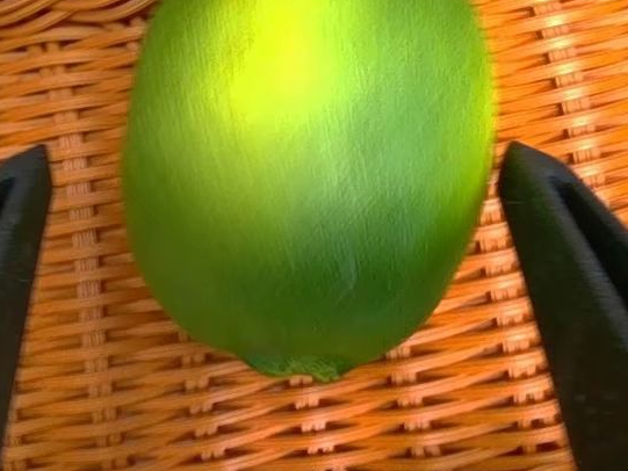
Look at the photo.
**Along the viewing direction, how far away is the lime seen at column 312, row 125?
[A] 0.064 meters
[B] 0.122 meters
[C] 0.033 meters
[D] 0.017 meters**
[B] 0.122 meters

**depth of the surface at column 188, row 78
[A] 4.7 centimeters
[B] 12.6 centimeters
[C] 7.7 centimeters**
[B] 12.6 centimeters

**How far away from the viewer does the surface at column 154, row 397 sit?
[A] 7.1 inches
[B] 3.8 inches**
[A] 7.1 inches

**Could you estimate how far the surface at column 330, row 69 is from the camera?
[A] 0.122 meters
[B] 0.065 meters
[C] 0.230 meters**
[A] 0.122 meters

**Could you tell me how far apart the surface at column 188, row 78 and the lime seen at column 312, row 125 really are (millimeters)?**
23 millimeters

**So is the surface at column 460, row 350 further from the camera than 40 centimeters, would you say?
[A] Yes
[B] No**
[B] No

